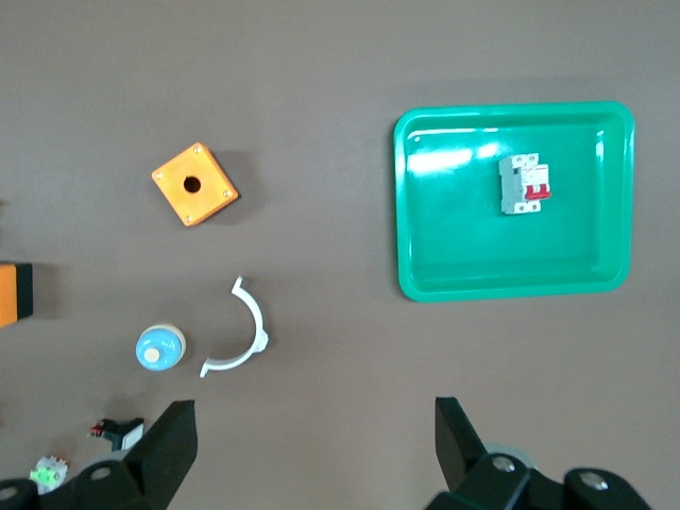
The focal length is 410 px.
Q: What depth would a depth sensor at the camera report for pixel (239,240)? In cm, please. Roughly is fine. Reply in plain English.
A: Close to 58 cm.
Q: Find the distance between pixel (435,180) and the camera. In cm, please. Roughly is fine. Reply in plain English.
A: Its depth is about 58 cm.
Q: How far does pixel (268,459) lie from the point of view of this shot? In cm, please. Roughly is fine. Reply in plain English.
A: 62 cm or so.
